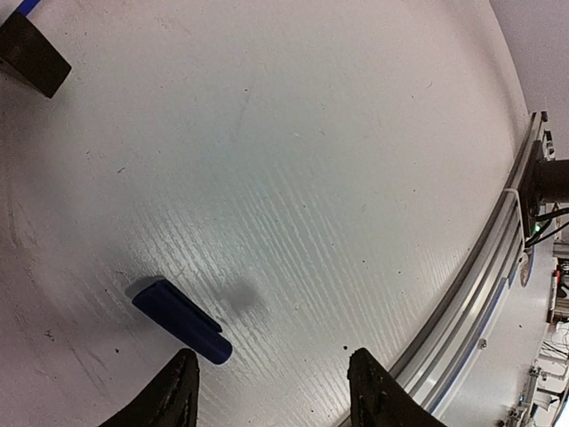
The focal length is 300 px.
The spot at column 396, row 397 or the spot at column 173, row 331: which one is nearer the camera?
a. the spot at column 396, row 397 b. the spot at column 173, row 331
a. the spot at column 396, row 397
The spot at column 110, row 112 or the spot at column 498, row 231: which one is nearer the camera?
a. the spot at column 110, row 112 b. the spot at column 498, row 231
a. the spot at column 110, row 112
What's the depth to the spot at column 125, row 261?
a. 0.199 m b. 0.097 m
b. 0.097 m
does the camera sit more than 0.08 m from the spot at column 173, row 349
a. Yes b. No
a. Yes
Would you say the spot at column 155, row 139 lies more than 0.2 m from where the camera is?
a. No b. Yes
a. No
